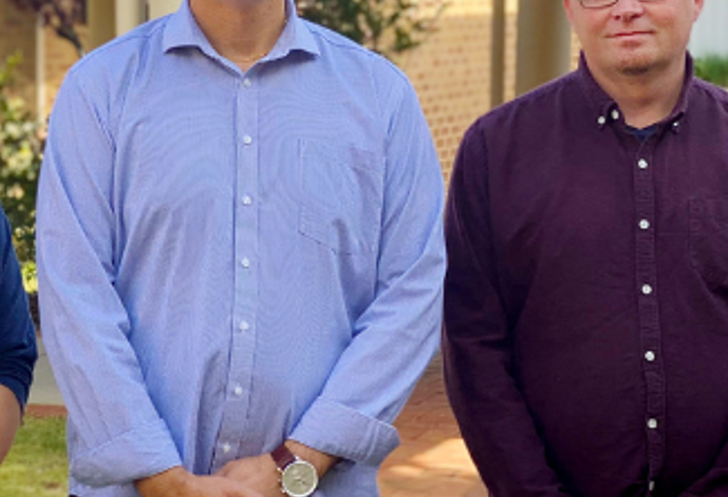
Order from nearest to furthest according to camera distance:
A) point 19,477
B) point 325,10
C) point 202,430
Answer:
1. point 202,430
2. point 19,477
3. point 325,10

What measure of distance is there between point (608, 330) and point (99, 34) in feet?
31.3

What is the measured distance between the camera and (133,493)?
3.08 m

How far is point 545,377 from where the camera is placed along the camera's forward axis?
3365 millimetres

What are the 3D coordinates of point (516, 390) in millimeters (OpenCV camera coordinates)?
(252, 237, 3354)

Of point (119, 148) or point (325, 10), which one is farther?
point (325, 10)

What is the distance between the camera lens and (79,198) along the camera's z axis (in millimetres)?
3087

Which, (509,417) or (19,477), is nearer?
(509,417)

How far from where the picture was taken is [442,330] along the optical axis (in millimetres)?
3495

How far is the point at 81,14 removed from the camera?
15909 mm

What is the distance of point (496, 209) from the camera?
339 cm

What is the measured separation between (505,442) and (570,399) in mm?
131

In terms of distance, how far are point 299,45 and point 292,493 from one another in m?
0.70

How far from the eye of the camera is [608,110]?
3409 millimetres

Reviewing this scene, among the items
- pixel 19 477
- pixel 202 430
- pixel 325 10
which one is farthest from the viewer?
pixel 325 10

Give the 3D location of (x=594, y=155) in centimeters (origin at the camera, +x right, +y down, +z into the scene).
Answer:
(39, -16, 339)

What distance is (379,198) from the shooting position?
10.3 ft

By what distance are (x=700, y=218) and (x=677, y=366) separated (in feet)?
0.80

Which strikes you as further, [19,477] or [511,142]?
[19,477]

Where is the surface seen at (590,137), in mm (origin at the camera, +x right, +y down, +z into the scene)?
(381, -187, 3409)

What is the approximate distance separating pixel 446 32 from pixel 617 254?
519 inches

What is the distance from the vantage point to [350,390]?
3.06 m

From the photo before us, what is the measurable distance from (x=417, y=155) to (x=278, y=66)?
0.26 m
